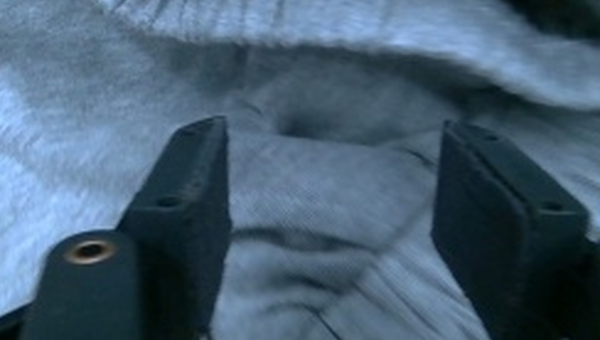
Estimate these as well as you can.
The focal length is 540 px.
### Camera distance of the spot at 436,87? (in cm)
around 16.0 centimeters

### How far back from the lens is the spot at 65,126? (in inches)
around 6.0 inches

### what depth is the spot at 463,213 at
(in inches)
around 3.6 inches

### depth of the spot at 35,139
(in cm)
around 14.9 centimeters

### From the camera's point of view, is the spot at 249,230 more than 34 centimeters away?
no

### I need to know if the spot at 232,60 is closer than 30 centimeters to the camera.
yes

